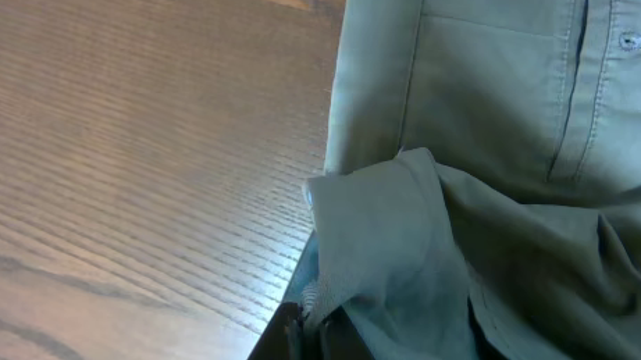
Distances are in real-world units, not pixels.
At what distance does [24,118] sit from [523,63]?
0.287m

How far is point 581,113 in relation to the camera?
0.232 meters

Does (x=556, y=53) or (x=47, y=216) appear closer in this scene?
(x=556, y=53)

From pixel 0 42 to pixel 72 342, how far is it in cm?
18.8

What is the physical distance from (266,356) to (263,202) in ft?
0.597

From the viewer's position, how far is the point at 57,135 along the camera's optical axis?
264mm

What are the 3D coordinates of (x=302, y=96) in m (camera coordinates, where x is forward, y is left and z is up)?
(0.239, 0.010, 0.044)

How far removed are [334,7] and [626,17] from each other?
0.148 metres

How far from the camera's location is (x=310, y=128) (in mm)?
240

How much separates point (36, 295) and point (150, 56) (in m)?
0.166

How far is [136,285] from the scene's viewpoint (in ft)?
0.875

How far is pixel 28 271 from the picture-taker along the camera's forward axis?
277 millimetres

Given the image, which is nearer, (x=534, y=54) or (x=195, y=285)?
(x=534, y=54)

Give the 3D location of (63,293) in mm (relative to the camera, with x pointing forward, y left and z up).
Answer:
(275, 158, -70)

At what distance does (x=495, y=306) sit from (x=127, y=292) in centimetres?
20.9

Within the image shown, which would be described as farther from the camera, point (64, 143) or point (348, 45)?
point (64, 143)

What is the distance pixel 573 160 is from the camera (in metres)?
0.236

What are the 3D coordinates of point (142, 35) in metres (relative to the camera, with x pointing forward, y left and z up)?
(0.249, 0.100, 0.081)

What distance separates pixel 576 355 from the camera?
242 mm

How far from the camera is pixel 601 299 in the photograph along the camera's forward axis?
237 mm

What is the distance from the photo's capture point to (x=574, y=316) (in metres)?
0.237
